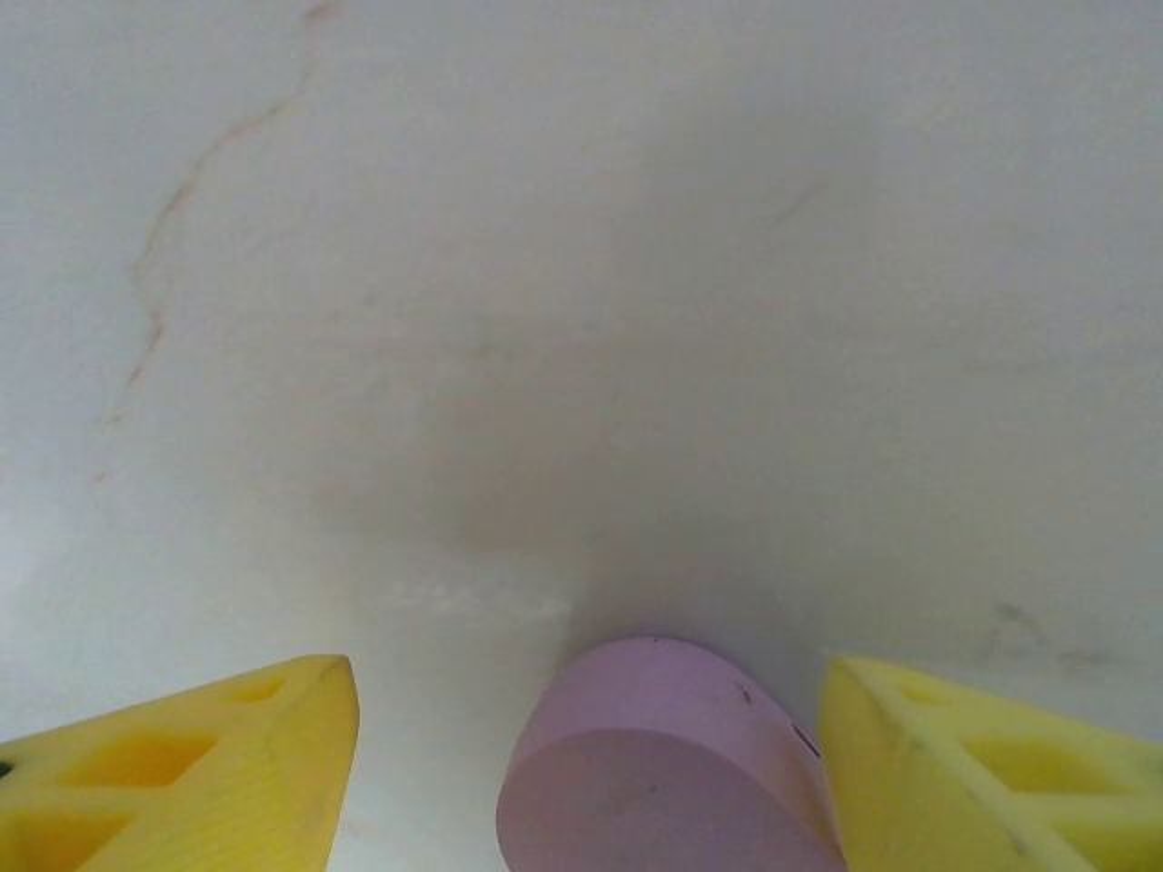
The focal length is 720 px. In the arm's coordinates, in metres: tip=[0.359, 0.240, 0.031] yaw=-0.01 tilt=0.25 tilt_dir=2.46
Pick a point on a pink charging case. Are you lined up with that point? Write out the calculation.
Pink charging case: pixel (656, 763)
Spot straight below the gripper: (588, 691)
Error right in the image ≈ 0.009 m
Error up in the image ≈ -0.006 m
Image right, in the arm's axes = (cos(yaw), sin(yaw)) = (cos(-0.01), sin(-0.01)) = (1.000, -0.010)
Image up, in the arm's axes = (-sin(yaw), cos(yaw)) = (0.010, 1.000)
Move = error right × image right + error up × image up = 0.009 × (1.000, -0.010) + (-0.006) × (0.010, 1.000) = (0.009, -0.006) m
New position = tip + move = (0.359, 0.240) + (0.009, -0.006) = (0.368, 0.234) m
Distance to move = √(0.009² + (-0.006)²) = 0.011 m
Lined up (within 0.02 m)? 0.011 < 0.02, so yes
